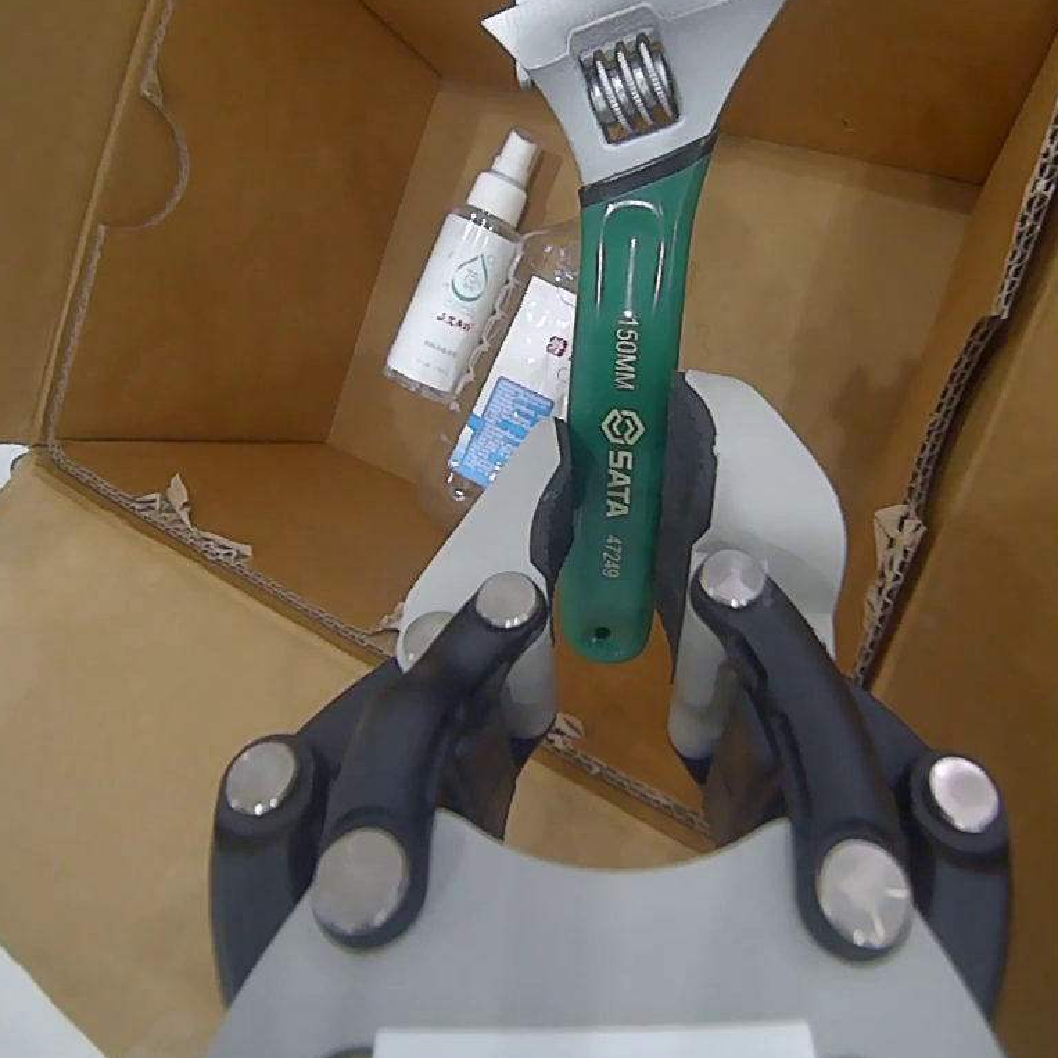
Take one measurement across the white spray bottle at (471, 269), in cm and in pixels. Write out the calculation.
Physical size ≈ 13.6 cm
Opposite edges: (418, 393), (528, 138)
Size in the image = √((528 − 418)² + (393 − 138)²) = 278 px
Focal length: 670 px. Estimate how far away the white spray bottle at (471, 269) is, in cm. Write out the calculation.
Distance = focal length × physical size ÷ size in the image = 670 × 13.6 ÷ 278 = 32.8 cm
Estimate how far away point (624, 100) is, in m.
0.102
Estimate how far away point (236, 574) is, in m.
0.214
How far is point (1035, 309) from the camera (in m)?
0.138
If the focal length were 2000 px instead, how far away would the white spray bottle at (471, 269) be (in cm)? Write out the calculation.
Distance = focal length × physical size ÷ size in the image = 2000 × 13.6 ÷ 278 = 97.8 cm
